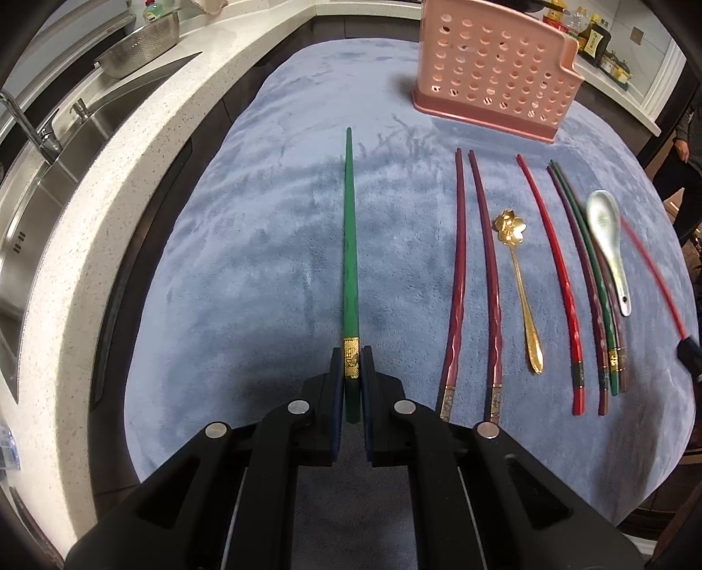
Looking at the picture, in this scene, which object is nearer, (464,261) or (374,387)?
(374,387)

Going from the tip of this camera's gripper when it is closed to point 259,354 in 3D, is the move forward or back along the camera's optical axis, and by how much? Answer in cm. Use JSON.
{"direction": "forward", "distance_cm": 1.8}

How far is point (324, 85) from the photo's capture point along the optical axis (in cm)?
26.7

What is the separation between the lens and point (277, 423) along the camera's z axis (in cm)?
7.0

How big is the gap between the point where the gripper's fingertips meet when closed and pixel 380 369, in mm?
26

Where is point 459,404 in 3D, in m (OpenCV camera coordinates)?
(0.063, 0.070, 0.138)

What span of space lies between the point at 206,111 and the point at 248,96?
0.114m

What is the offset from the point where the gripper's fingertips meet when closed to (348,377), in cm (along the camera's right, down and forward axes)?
(-0.1, 0.8, -1.2)

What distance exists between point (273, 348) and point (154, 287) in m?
0.123

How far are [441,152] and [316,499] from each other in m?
0.278

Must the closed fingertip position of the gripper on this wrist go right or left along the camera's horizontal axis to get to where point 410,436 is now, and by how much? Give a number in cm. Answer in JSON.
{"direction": "right", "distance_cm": 1.7}

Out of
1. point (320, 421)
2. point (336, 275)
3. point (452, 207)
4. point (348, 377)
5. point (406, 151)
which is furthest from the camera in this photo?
point (406, 151)

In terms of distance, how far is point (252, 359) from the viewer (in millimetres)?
148

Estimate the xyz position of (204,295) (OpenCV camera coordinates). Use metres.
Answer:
(-0.099, 0.007, 0.162)

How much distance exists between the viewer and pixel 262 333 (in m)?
0.153

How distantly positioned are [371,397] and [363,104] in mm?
282

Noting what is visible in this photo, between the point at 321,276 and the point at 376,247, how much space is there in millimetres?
40

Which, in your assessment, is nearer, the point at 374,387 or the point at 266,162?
the point at 374,387

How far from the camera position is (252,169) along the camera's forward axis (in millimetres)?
210

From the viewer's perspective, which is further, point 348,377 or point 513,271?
point 513,271

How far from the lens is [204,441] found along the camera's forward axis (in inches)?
2.31

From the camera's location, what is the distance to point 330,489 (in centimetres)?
12.0

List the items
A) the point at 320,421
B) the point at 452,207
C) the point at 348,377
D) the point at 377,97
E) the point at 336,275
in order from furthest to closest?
the point at 377,97 > the point at 452,207 > the point at 336,275 > the point at 348,377 > the point at 320,421

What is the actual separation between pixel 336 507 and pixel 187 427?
0.341ft

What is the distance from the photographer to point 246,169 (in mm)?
212

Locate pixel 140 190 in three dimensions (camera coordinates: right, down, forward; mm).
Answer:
(-193, -86, 180)

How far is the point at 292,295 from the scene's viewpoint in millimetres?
163
